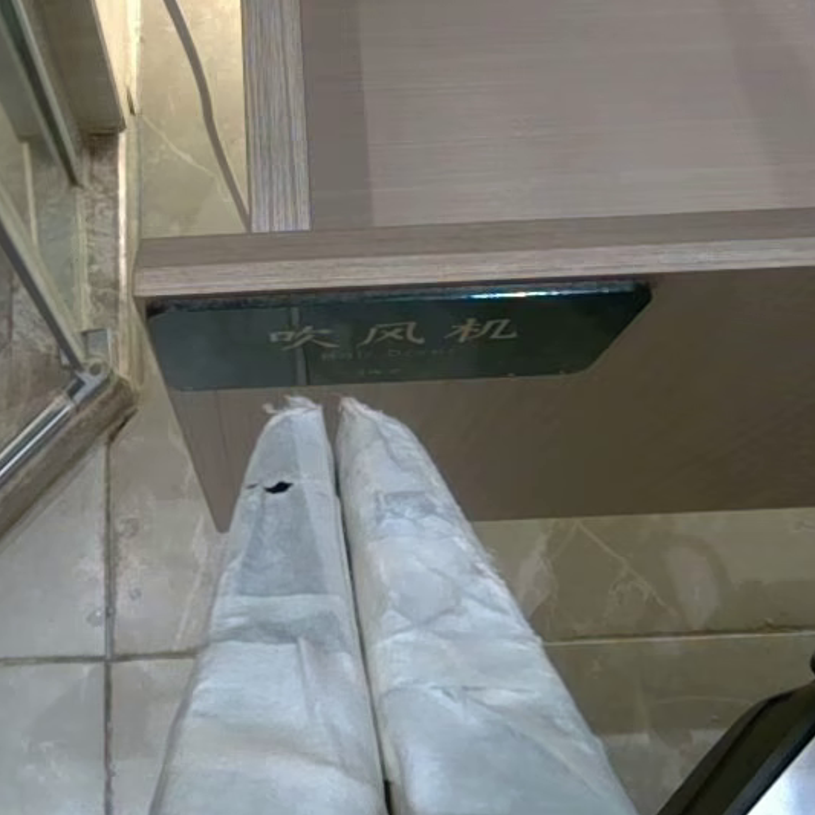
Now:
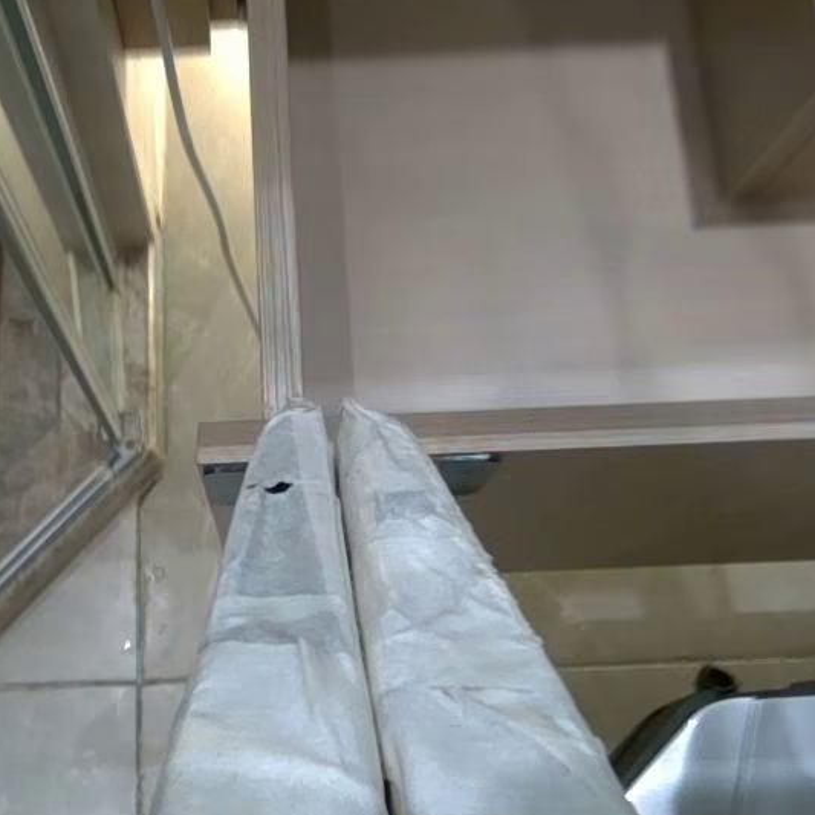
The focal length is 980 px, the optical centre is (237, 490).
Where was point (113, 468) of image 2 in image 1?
[75, 398]
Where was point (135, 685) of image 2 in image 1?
[103, 662]
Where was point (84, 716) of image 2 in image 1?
[42, 699]
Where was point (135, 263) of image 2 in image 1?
[102, 154]
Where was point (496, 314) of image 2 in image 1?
[562, 173]
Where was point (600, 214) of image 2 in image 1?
[699, 43]
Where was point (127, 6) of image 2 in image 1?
out of view
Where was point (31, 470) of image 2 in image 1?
out of view
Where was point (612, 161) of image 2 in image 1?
out of view
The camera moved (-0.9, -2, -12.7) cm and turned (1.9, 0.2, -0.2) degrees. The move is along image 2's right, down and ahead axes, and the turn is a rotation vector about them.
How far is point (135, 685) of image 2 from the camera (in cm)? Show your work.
Same point in image 1: (103, 662)
Lens distortion: small
Corrected for the turn = (103, 662) rotated by (-1.9, -0.2, 0.2) degrees = (98, 695)
Parallax in x = 98 - 135 = -37 px
Pixels from centre = 98 - 237 = -139 px
Depth = (focal length × move right - pixels from centre × move ahead) / parallax = (980 × (-0.9) - (-139) × (-12.7)) / (-37) = (-882 - 1765.3) / (-37) = -2647.3 / (-37) = 71.5 cm
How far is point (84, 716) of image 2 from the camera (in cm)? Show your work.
Same point in image 1: (42, 699)
Lens distortion: small
Corrected for the turn = (42, 699) rotated by (-1.9, -0.2, 0.2) degrees = (36, 733)
Parallax in x = 36 - 84 = -48 px
Pixels from centre = 36 - 237 = -201 px
Depth = (focal length × move right - pixels from centre × move ahead) / parallax = (980 × (-0.9) - (-201) × (-12.7)) / (-48) = (-882 - 2552.7) / (-48) = -3434.7 / (-48) = 71.6 cm
